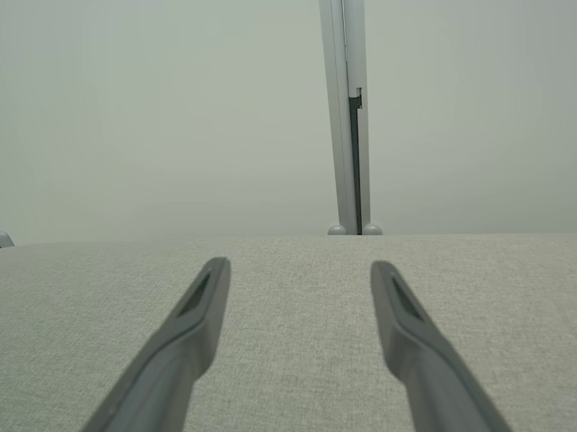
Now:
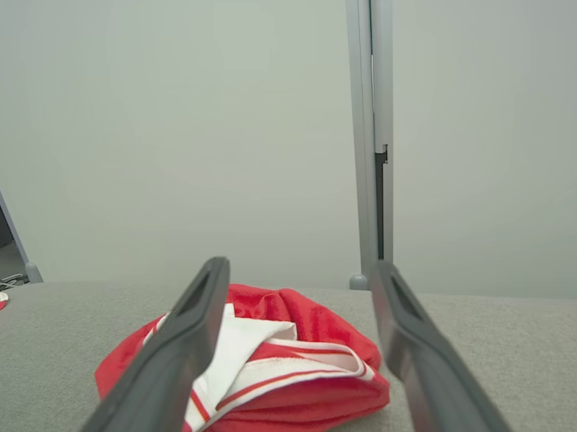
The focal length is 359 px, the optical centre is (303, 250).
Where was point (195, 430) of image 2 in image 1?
hidden
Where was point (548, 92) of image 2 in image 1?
[522, 25]
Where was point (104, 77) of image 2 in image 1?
[58, 24]
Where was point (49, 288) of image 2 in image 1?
[18, 250]
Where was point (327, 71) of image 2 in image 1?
[295, 8]
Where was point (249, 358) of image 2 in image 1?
hidden
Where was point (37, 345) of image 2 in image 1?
[8, 302]
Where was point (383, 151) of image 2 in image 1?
[357, 96]
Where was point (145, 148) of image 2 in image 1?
[108, 101]
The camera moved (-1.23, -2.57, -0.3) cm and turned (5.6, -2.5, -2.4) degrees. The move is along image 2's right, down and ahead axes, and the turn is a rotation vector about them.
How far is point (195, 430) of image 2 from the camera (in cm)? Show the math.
In image 1: hidden, so can't triangulate
Depth ≈ 18.9 cm
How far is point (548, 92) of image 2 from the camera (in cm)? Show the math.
In image 1: (522, 25)
Lens distortion: too large to triangulate
Depth ≈ 51.4 cm
